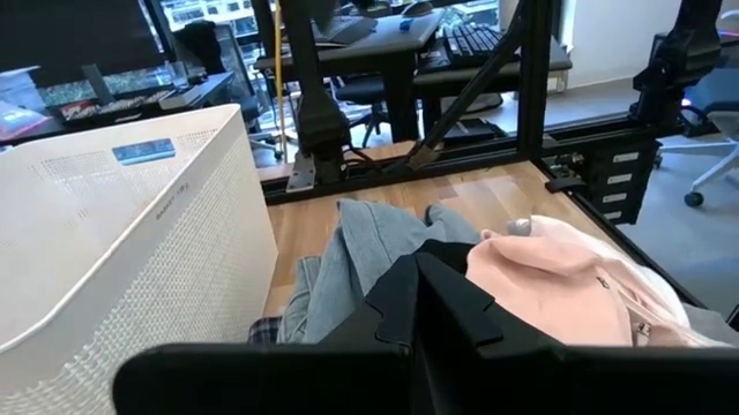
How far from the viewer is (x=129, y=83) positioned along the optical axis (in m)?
2.583

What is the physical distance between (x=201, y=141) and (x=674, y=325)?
0.512 metres

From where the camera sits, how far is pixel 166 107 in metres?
1.825

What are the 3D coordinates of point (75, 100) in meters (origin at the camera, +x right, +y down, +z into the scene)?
(-1.942, -0.726, 2.415)

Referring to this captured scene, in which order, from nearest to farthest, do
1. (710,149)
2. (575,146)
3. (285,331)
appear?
(285,331) → (575,146) → (710,149)

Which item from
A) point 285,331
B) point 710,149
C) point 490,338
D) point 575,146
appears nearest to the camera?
point 490,338

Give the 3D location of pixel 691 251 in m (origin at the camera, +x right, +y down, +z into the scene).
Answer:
(1.318, 0.166, 1.530)

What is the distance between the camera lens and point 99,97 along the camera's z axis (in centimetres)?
226.6

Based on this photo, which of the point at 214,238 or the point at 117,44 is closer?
the point at 214,238

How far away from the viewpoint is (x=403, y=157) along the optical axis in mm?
760

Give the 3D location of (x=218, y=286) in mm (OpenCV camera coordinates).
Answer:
(-146, 71, 352)

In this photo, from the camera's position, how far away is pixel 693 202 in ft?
5.816

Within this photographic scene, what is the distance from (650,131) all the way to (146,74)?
299.0cm

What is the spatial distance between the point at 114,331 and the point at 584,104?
353.8cm

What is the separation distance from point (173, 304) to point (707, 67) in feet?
2.749

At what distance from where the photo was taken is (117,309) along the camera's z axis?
0.219 m

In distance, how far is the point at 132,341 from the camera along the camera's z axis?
9.03 inches

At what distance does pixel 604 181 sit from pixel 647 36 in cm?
338.3

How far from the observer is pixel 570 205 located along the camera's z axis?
0.558m

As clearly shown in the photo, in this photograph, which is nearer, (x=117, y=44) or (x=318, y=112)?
(x=318, y=112)

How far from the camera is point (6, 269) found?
0.432m

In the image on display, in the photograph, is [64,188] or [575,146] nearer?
[64,188]

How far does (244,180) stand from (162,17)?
2776mm
